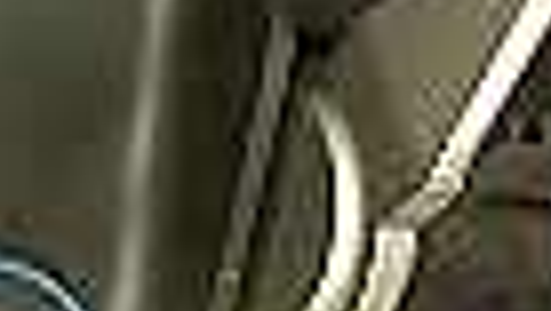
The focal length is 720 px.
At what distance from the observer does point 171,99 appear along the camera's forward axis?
0.939 feet

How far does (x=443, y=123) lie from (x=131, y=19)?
0.421 feet

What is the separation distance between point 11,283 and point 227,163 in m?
0.095

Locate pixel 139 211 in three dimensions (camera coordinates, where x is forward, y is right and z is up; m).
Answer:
(0.289, -0.055, -0.023)

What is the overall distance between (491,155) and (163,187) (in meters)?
0.130

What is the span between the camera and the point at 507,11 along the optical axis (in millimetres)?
206

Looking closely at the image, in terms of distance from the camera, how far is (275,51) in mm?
271

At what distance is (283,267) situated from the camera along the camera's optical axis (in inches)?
10.76

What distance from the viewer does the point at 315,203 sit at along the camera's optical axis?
0.262 m

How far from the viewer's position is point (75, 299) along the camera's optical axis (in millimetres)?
283

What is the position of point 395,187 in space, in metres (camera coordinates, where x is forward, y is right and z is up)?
(0.239, 0.040, -0.011)

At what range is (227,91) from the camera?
280 millimetres

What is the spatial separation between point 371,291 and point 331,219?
0.094 ft

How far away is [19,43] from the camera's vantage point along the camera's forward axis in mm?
259

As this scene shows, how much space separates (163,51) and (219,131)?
39 mm

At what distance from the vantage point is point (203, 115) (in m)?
0.284

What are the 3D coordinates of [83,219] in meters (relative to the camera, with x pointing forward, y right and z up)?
(0.280, -0.076, -0.025)

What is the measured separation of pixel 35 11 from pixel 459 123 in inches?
6.07
